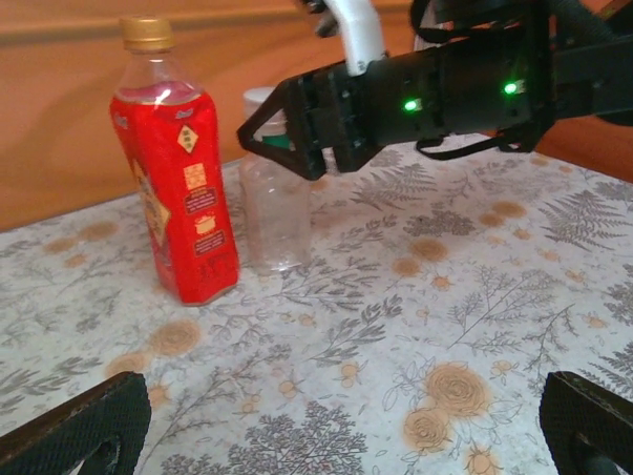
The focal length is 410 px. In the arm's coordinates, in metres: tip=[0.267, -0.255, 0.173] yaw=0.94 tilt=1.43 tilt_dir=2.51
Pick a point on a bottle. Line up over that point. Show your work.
Bottle: pixel (164, 116)
Going straight down, the gripper lands: below the image
Offset right in the image: about -0.115 m
Offset up in the image: about 0.207 m
Image right, in the arm's axes = (cos(yaw), sin(yaw)) = (cos(0.94), sin(0.94)) = (0.590, 0.808)
Image up, in the arm's axes = (-sin(yaw), cos(yaw)) = (-0.808, 0.590)
Move = offset right * image right + offset up * image up = -0.115 * (0.590, 0.808) + 0.207 * (-0.808, 0.590) = (-0.235, 0.029) m
New position = tip + move = (0.267, -0.255) + (-0.235, 0.029) = (0.032, -0.226) m
Length of the move = sqrt((-0.235)^2 + 0.029^2) = 0.237 m
Already lined up (within 0.02 m)? 0.237 >= 0.02, so no
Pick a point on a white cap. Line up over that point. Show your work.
White cap: pixel (250, 95)
Going straight down, the gripper lands: below the image
Offset right in the image: about -0.070 m
Offset up in the image: about 0.269 m
Image right, in the arm's axes = (cos(yaw), sin(yaw)) = (cos(0.94), sin(0.94)) = (0.590, 0.808)
Image up, in the arm's axes = (-sin(yaw), cos(yaw)) = (-0.808, 0.590)
Move = offset right * image right + offset up * image up = -0.070 * (0.590, 0.808) + 0.269 * (-0.808, 0.590) = (-0.259, 0.102) m
New position = tip + move = (0.267, -0.255) + (-0.259, 0.102) = (0.008, -0.153) m
Length of the move = sqrt((-0.259)^2 + 0.102^2) = 0.278 m
Already lined up (within 0.02 m)? 0.278 >= 0.02, so no
